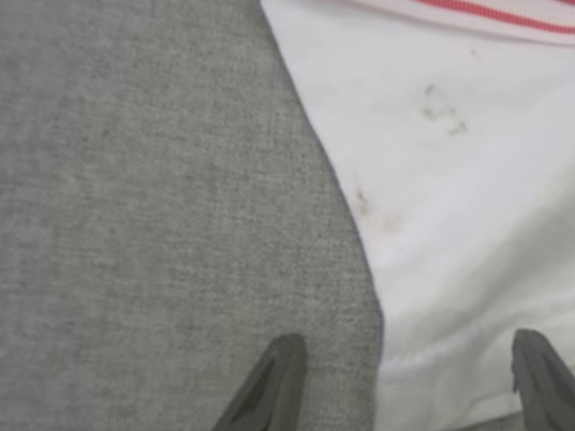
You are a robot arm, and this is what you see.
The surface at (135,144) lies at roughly 4.5in from the camera.
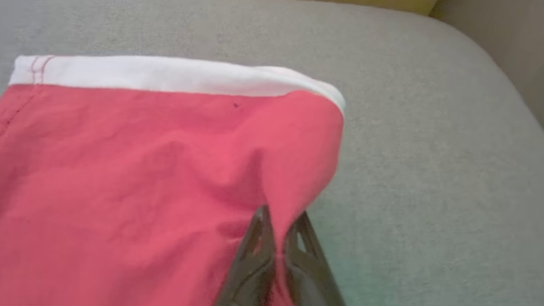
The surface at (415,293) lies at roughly 6.5in from the camera.
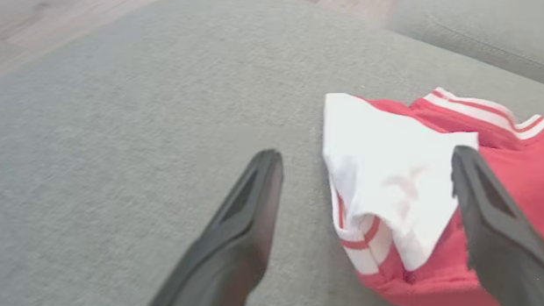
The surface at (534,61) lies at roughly 21.5in from the camera.
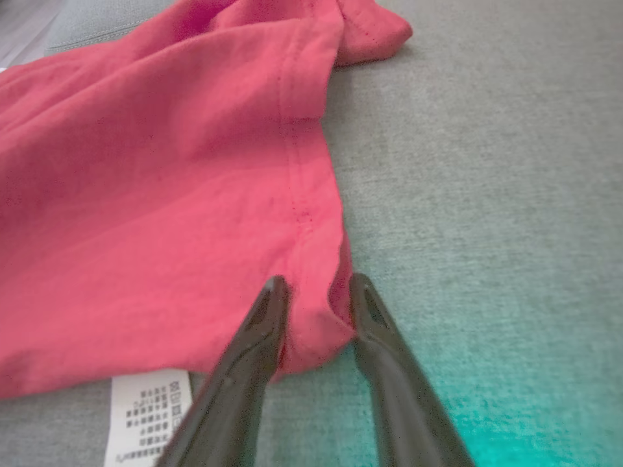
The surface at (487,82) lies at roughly 5.7in from the camera.
